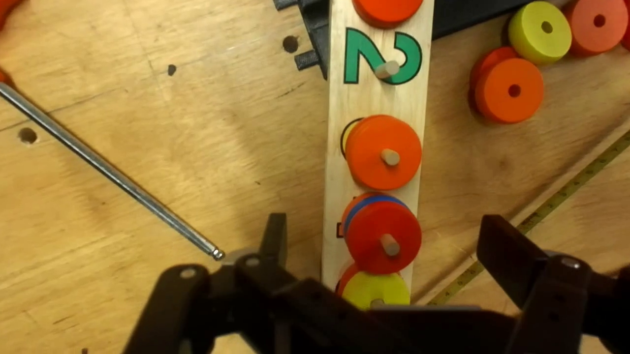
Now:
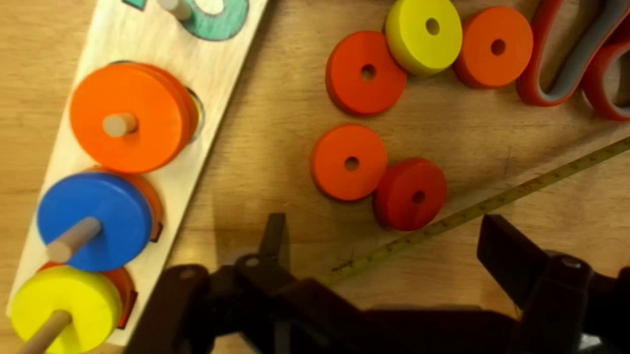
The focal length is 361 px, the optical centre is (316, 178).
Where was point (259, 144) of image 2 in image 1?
[438, 157]
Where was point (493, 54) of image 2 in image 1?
[597, 27]
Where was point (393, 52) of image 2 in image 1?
[523, 56]
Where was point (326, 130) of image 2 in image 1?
[483, 129]
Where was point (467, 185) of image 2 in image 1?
[607, 133]
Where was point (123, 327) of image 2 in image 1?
hidden
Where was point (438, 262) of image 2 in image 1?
[604, 202]
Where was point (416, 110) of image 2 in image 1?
[547, 90]
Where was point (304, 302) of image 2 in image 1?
on the gripper
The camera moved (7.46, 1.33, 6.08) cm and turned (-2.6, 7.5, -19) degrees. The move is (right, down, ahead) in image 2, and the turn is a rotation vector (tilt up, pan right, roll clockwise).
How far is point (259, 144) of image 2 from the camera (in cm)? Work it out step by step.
In image 1: (438, 157)
Lens distortion: small
Corrected for the turn = (438, 157) rotated by (2.6, -7.5, 19) degrees = (391, 174)
Shift in x = 391 − 259 = 132 px
Pixels from centre = 391 − 316 = 75 px
Depth = (focal length × move right − pixels from centre × move ahead) / shift = (361 × 7.46 − 75 × 6.08) / 132 = (2693.06 − 456) / 132 = 2237.06 / 132 = 16.9 cm
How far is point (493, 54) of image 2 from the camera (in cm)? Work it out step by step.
In image 1: (597, 27)
Lens distortion: small
Corrected for the turn = (597, 27) rotated by (2.6, -7.5, 19) degrees = (564, 108)
Shift in x = 564 − 493 = 71 px
Pixels from centre = 564 − 316 = 248 px
Depth = (focal length × move right − pixels from centre × move ahead) / shift = (361 × 7.46 − 248 × 6.08) / 71 = (2693.06 − 1507.84) / 71 = 1185.22 / 71 = 16.7 cm
